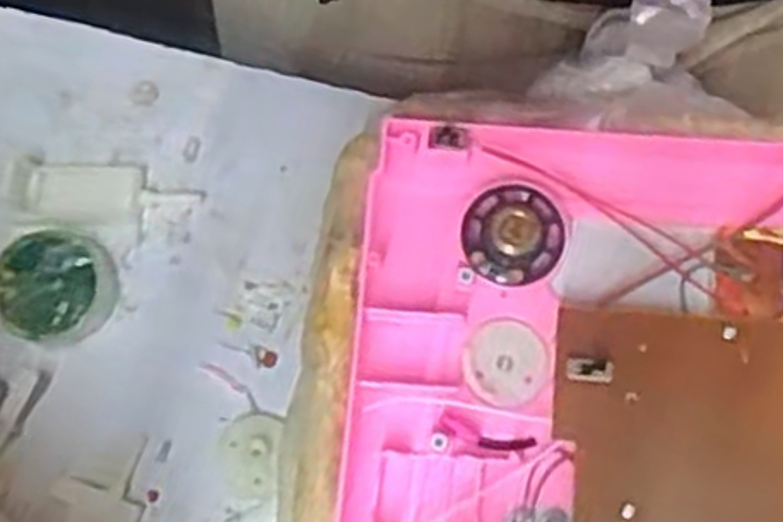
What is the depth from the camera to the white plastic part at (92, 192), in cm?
35.8
